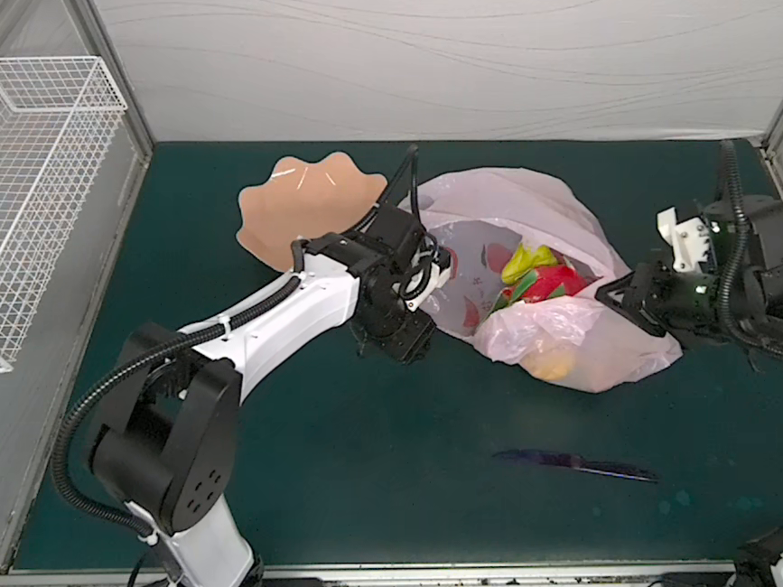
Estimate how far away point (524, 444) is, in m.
0.894
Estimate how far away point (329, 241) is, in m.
0.672
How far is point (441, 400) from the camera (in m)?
0.918
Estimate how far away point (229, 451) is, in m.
0.490
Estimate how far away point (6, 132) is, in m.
0.803
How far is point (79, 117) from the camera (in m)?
0.725
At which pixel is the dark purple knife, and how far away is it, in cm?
(595, 466), 87.2 cm
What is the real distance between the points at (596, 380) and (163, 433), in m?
0.573
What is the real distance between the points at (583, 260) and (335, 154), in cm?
53.7
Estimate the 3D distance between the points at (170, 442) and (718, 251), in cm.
46.8
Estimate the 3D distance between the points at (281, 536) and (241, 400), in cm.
42.6
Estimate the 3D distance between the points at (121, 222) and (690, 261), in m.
0.958
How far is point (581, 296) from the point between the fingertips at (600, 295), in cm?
2.2
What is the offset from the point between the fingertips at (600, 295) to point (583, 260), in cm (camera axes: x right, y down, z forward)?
-1.4, -3.8, 2.0
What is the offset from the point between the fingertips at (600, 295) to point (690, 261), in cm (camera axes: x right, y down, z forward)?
7.7, -4.4, -6.5
